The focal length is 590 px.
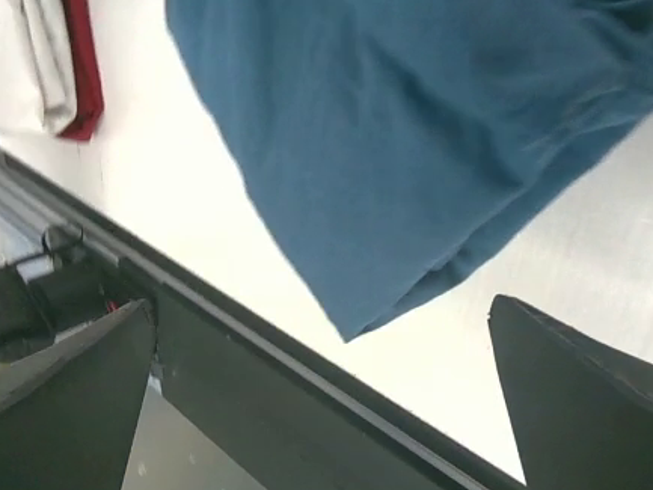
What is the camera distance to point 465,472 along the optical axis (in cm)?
35.2

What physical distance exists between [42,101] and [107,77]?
0.055 m

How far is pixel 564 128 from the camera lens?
224 mm

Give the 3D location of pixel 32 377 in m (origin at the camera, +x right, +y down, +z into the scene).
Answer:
(-0.048, 0.021, 0.095)

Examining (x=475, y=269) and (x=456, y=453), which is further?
(x=456, y=453)

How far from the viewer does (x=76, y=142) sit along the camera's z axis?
55.7cm

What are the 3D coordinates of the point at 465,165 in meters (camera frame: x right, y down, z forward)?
(0.060, -0.035, 0.252)

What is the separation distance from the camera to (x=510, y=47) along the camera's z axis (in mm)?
226

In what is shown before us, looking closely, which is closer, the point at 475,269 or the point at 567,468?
the point at 567,468

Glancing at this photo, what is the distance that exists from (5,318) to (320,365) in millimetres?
288

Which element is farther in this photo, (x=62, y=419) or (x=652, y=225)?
(x=652, y=225)

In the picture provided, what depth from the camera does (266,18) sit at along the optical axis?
0.306 metres

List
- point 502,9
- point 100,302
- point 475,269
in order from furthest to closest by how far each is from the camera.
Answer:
1. point 100,302
2. point 475,269
3. point 502,9

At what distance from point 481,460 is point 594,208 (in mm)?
166

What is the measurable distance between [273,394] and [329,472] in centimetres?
7.1

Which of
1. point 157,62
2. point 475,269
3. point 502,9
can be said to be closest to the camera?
point 502,9

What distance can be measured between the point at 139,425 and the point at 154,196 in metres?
0.289

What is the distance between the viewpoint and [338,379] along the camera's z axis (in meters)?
0.407

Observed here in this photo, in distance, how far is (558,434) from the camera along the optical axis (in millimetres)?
107

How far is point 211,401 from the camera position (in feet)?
1.704

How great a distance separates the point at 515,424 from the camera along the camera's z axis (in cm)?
13.3

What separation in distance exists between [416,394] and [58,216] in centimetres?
45.8

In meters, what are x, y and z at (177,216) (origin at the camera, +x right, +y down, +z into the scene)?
(-0.122, -0.024, 0.478)
